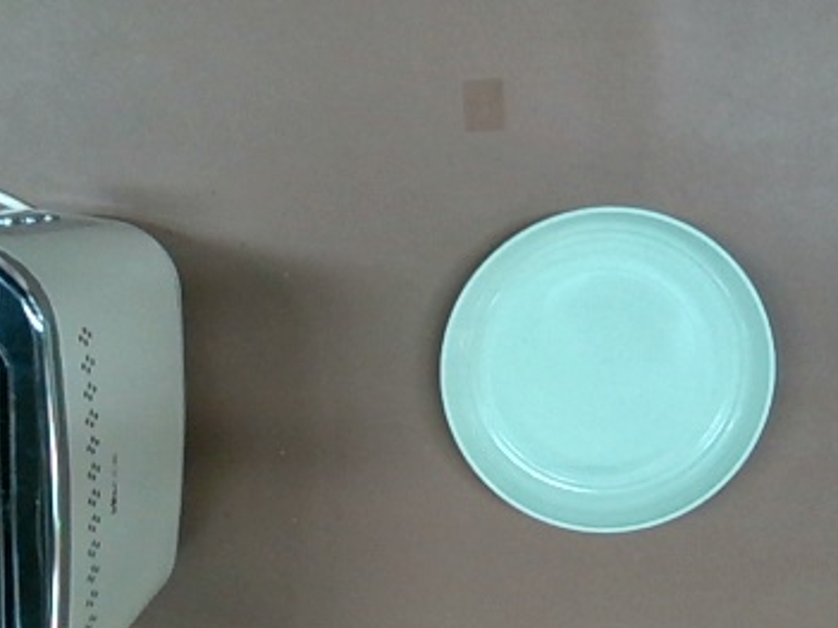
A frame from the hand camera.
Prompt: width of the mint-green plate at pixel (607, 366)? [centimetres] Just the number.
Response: 20.1

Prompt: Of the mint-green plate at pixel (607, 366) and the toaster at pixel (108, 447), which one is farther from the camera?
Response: mint-green plate

